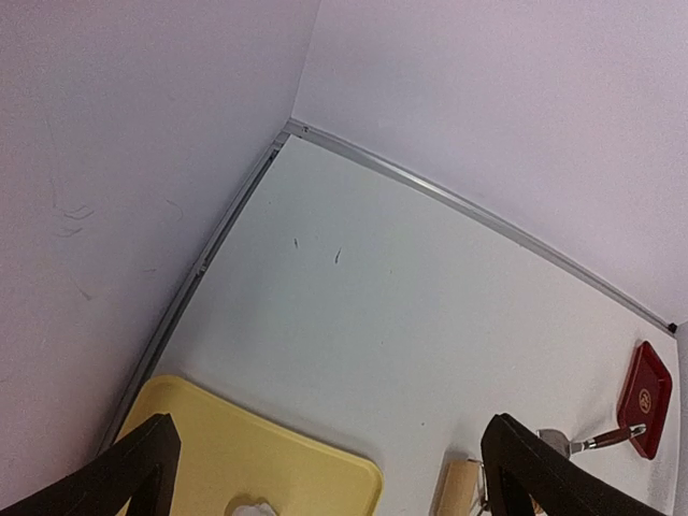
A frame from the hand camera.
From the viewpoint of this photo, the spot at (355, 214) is 22.4 inches away.
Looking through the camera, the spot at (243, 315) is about 17.8 inches away.
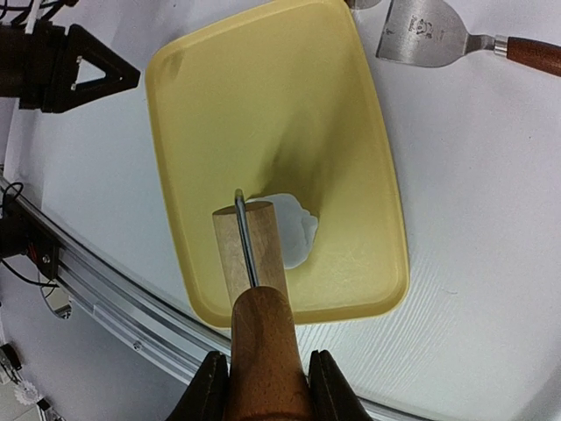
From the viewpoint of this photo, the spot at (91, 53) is 7.3 inches away.
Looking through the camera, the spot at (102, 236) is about 13.7 inches away.
